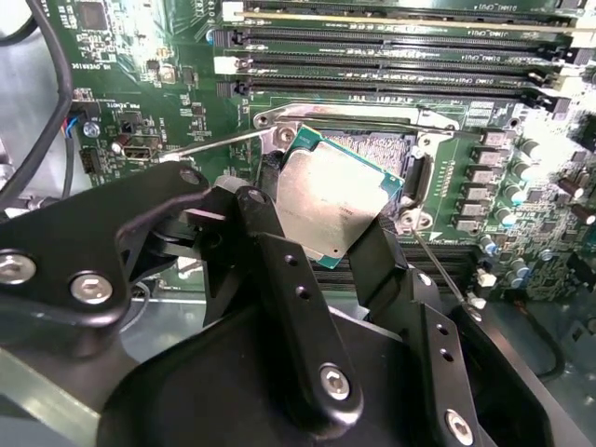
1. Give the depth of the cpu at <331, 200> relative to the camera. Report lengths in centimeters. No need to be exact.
15 centimeters
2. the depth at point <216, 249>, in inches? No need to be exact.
4 inches
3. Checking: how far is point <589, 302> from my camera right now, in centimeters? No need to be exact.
23 centimeters
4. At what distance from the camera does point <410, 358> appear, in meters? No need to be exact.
0.09 meters
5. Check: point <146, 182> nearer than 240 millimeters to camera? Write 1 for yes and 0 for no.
1
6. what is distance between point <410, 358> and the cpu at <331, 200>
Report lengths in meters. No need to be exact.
0.07 meters
